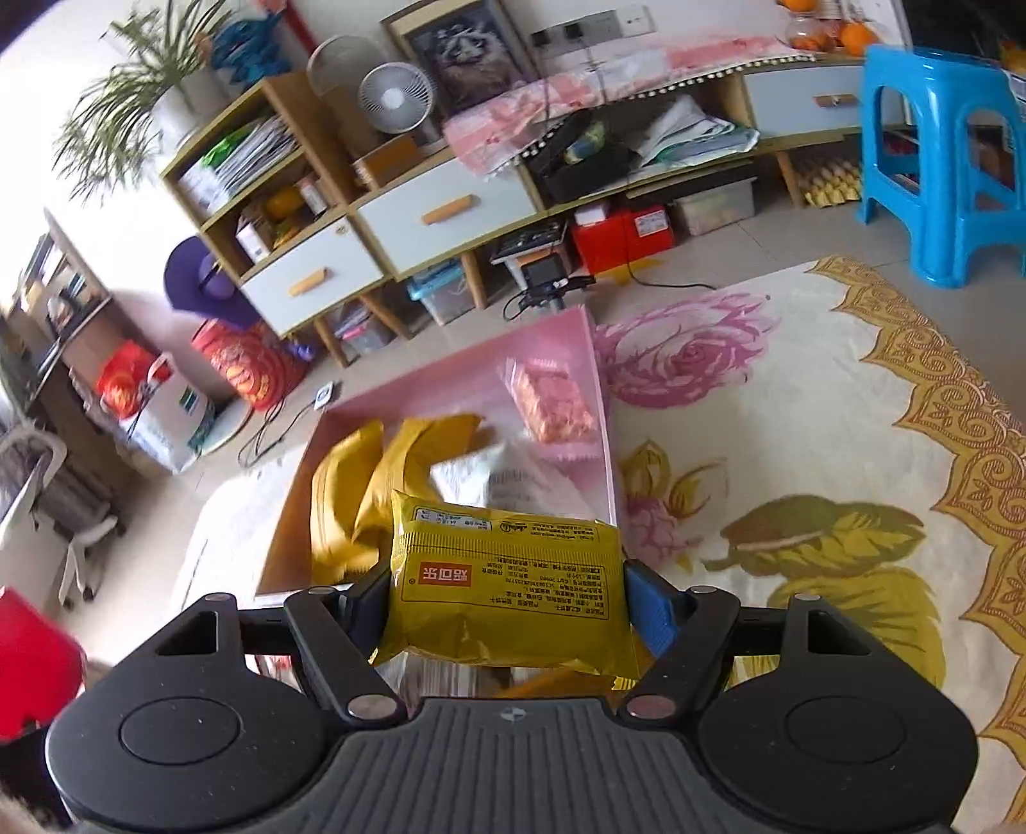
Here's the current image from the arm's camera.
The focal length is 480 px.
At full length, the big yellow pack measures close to 6 centimeters.
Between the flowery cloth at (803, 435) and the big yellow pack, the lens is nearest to the big yellow pack.
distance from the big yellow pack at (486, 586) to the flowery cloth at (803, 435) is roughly 22 centimeters
